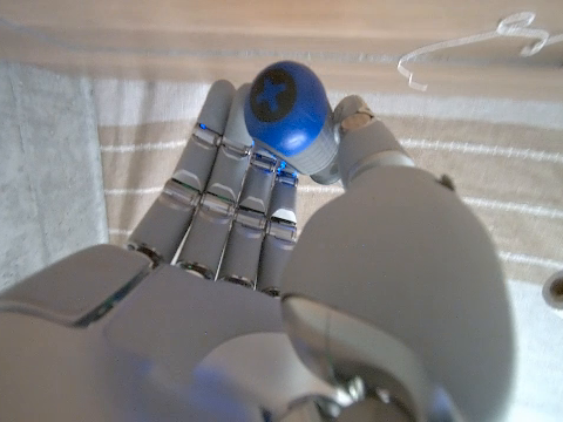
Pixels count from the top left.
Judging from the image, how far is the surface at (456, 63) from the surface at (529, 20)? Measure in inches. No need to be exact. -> About 5 inches
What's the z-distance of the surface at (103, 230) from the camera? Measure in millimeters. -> About 692 millimeters
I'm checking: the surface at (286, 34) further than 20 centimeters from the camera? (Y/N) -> Y
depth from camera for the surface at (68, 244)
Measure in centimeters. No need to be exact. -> About 61 centimeters
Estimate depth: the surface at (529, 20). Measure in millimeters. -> About 233 millimeters
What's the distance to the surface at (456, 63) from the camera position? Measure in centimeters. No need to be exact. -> About 36 centimeters
